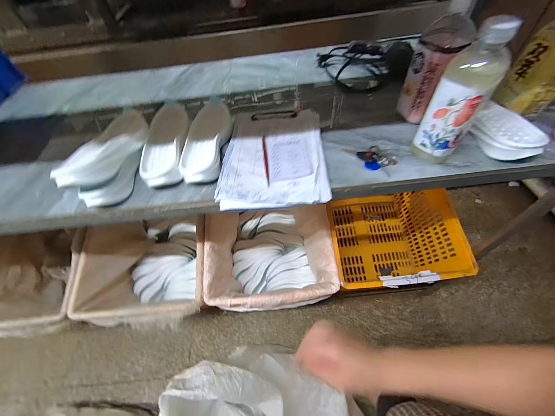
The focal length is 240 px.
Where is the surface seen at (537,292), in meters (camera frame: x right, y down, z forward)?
(1.298, 0.425, 1.197)

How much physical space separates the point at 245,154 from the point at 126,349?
127.3 centimetres

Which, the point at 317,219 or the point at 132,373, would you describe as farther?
the point at 132,373

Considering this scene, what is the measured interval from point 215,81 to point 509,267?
1.678 meters

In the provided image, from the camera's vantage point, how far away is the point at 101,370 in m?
1.148

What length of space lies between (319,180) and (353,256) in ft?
2.861

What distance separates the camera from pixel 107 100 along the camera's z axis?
2.533 ft

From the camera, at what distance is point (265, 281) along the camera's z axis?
1137mm

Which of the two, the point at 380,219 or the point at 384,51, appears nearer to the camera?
the point at 384,51

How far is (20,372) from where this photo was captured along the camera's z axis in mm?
1216

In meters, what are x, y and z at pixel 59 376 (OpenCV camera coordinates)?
(-1.051, 0.814, 1.153)

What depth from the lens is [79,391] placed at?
1137 millimetres

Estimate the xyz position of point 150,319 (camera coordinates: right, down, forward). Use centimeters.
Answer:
(-44.8, 39.3, 84.5)

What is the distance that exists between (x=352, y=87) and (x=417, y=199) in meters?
0.665

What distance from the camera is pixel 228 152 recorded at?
0.547 m

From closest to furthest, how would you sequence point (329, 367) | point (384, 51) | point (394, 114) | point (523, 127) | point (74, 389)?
point (329, 367)
point (523, 127)
point (394, 114)
point (384, 51)
point (74, 389)

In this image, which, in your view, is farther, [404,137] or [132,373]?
[132,373]

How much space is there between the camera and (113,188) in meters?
0.488

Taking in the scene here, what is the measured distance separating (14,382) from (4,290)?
1.992ft

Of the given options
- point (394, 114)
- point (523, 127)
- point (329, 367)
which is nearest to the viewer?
point (329, 367)

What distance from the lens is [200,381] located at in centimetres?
71.0

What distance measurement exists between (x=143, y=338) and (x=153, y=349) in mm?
105

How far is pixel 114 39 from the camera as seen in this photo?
4.317ft
